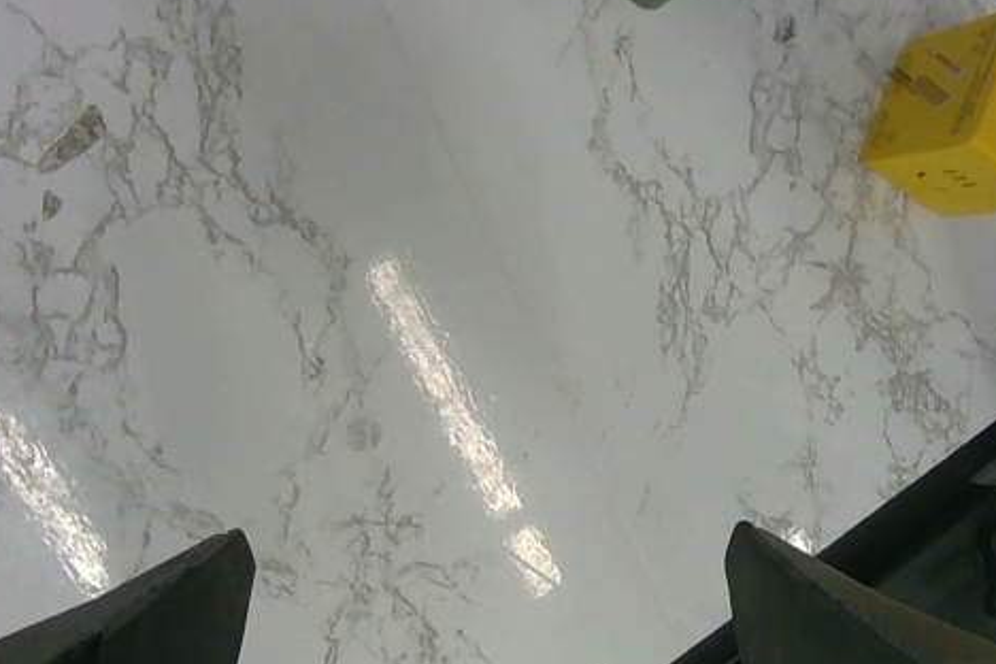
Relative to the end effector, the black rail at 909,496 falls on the right.
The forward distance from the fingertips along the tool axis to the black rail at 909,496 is 17.2 cm.
